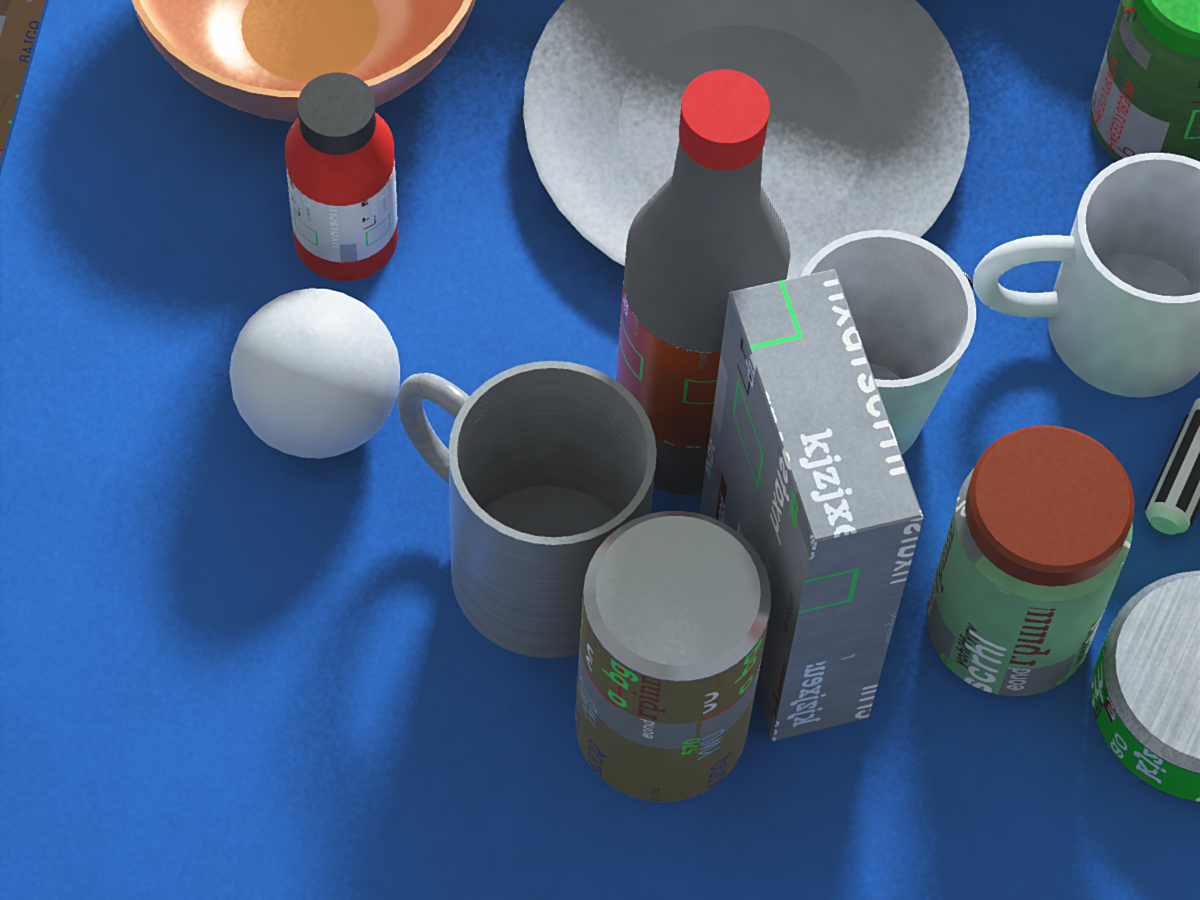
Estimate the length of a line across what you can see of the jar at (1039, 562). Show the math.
Actual span ≈ 6.3 cm
Edge pixels: (947, 535), (1114, 585)
Span in pixels = √((1114 - 947)² + (585 - 535)²) = 174 px
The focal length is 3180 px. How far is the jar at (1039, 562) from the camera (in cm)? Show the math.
Distance = focal length · actual span / span in pixels = 3180 · 6.3 / 174 = 115.1 cm
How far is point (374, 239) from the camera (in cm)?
128.7
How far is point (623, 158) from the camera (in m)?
1.334
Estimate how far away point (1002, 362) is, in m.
1.299
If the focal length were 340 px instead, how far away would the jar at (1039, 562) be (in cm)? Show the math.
Distance = focal length · actual span / span in pixels = 340 · 6.3 / 174 = 12.3 cm
